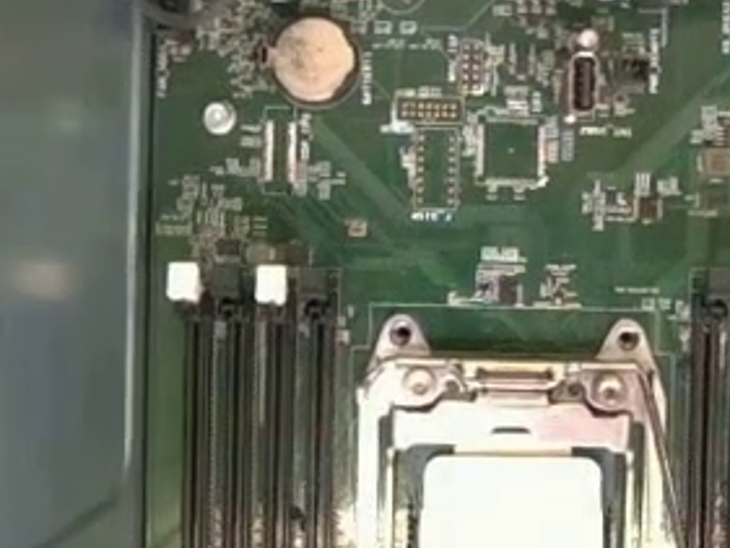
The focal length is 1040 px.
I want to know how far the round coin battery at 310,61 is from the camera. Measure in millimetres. approximately 250 millimetres
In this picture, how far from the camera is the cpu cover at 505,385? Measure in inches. approximately 10 inches
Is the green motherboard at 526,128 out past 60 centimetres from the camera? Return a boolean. false
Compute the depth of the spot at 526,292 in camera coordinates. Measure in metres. approximately 0.25 metres
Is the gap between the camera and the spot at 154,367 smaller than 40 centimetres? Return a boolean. true
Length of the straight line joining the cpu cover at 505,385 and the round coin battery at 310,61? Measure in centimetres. approximately 9 centimetres
